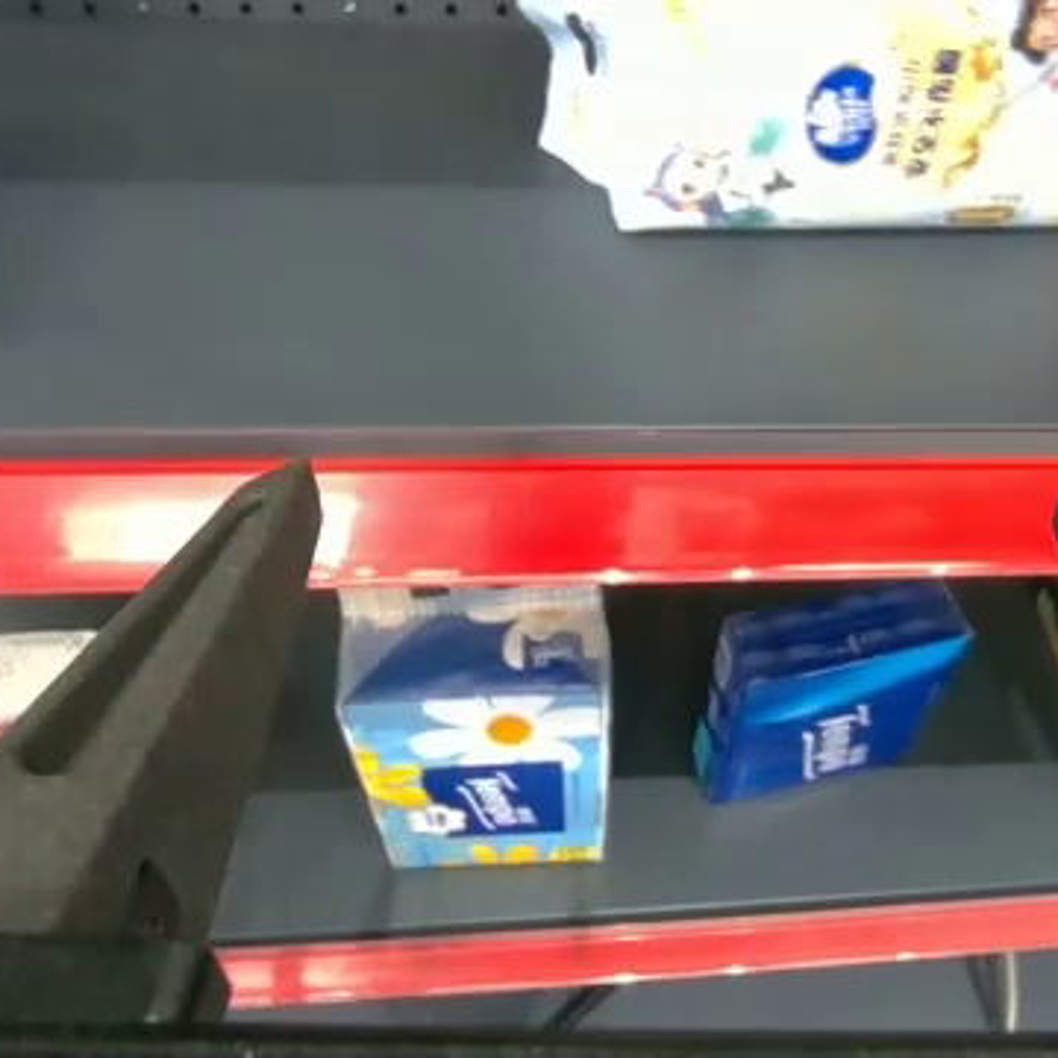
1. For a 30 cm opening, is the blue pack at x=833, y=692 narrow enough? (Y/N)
Y
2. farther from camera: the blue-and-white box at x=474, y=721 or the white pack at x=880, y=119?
I think the blue-and-white box.
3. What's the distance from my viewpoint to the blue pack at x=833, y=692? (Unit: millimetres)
The blue pack at x=833, y=692 sits about 584 mm away.
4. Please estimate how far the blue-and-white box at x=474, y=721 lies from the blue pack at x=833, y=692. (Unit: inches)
Around 8.7 in, point to point.
